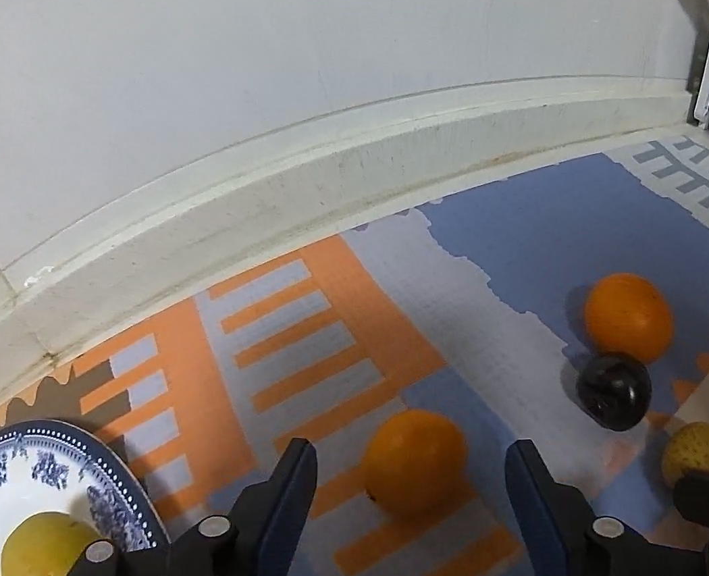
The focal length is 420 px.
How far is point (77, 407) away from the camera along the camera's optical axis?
0.171 m

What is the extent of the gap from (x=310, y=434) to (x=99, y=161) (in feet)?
0.571

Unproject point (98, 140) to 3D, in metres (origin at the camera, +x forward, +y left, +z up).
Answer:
(0.175, 0.133, 0.079)

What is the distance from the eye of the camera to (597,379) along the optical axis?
0.410 feet

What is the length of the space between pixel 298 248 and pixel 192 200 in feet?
0.218

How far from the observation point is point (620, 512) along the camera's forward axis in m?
0.105

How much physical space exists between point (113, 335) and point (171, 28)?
6.32 inches

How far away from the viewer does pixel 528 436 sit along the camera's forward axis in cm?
13.4

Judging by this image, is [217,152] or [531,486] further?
[217,152]

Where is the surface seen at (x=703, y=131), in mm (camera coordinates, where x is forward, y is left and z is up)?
(377, -445, 231)

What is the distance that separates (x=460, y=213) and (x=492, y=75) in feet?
0.396

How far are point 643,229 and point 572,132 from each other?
136 mm

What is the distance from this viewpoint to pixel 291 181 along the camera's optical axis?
0.231m

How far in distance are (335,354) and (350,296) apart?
35 millimetres

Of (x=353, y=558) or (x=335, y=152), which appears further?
(x=335, y=152)

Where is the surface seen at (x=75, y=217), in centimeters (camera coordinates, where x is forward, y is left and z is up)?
(19.0, 15.4, 4.4)

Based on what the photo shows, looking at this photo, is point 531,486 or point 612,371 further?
point 612,371

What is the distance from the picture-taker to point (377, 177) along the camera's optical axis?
0.256 m

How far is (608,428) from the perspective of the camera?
130mm

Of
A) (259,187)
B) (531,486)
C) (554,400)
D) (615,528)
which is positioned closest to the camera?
(615,528)

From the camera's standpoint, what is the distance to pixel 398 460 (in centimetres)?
11.2

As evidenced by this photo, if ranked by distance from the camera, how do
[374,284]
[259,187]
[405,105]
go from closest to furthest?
[374,284], [259,187], [405,105]

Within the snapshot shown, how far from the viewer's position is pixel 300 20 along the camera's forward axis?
7.48 inches
